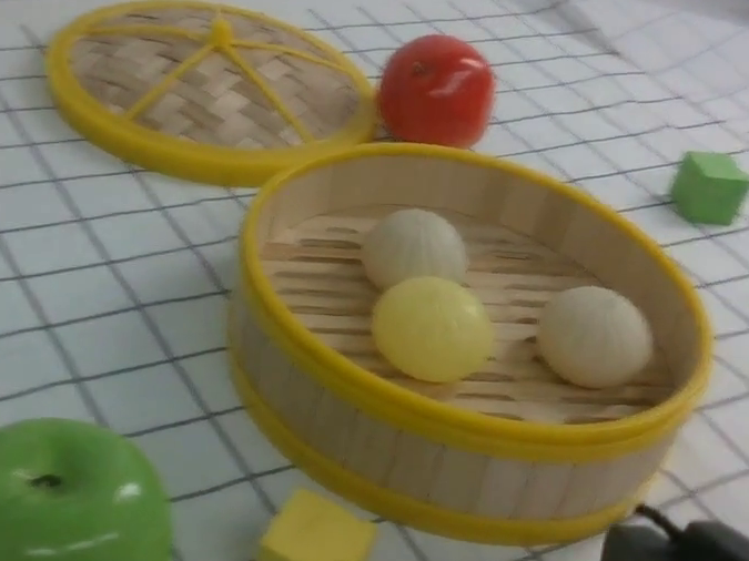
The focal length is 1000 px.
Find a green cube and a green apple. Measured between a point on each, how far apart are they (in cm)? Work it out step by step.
Green cube: pixel (712, 183), depth ≈ 64.2 cm
Green apple: pixel (52, 507), depth ≈ 32.2 cm
Difference across the image ≈ 38.4 cm
Depth difference = 64.2 - 32.2 = 32.0 cm
Distance = √(difference across the image² + depth difference²) = √(38.4² + 32.0²) = 50.0 cm
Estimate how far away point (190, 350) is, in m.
0.488
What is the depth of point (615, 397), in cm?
46.7
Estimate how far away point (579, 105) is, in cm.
76.3
